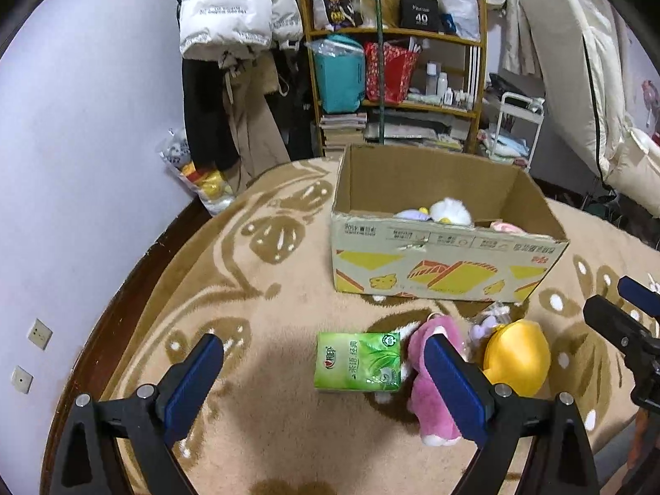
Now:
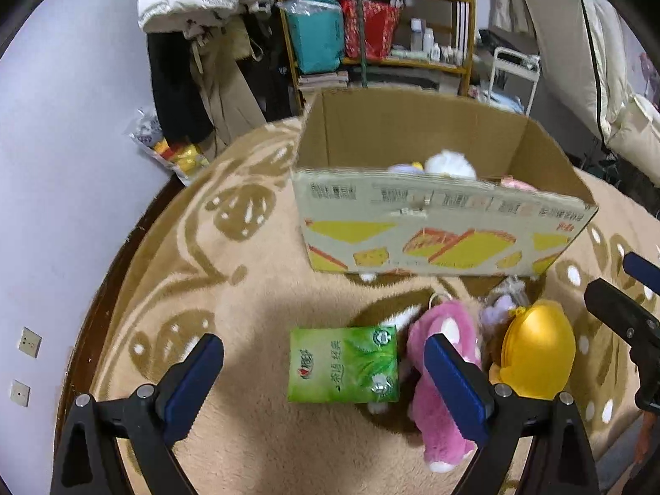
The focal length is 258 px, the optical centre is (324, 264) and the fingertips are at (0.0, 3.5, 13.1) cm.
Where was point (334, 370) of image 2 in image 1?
[352, 362]
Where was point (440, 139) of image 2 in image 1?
[444, 187]
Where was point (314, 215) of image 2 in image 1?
[343, 247]
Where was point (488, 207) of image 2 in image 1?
[471, 245]
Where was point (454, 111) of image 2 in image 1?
[456, 164]
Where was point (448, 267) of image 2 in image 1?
[443, 292]
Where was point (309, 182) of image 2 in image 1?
[344, 223]
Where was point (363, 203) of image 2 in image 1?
[380, 239]
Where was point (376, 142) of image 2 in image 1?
[391, 189]
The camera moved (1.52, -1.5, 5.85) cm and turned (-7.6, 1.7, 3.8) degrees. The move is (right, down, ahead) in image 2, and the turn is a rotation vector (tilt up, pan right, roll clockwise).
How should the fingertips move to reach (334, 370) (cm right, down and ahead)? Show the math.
In image 1: (352, 362)
Lens distortion: small
Without the rotation = (352, 362) rotated by (7.6, -1.7, -3.8) degrees = (348, 323)
Parallax in y = 323 - 370 = -47 px
Pixels from centre = 323 - 264 = 59 px
Depth = (focal length × move down - pixels from centre × move ahead) / parallax = (258 × (-1.5) - 59 × 5.85) / (-47) = (-387 - 345.15) / (-47) = -732.15 / (-47) = 15.6 cm
Right of the camera ≈ 0.7 cm
Down from the camera ≈ 6.8 cm
Offset = (right, down, depth) - fingertips = (0.7, 6.8, 15.6) - (0.0, 3.5, 13.1) = (0.7, 3.3, 2.5) cm
Between the fingers? no
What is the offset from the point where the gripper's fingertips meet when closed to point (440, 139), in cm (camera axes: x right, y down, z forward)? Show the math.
In image 1: (444, 187)
Lens distortion: too large to triangulate
Depth by eye ≈ 24.0 cm
Right of the camera ≈ 13.0 cm
Down from the camera ≈ -13.9 cm
Offset = (right, down, depth) - fingertips = (13.0, -13.9, 24.0) - (0.0, 3.5, 13.1) = (13.0, -17.4, 10.9) cm
Between the fingers? no
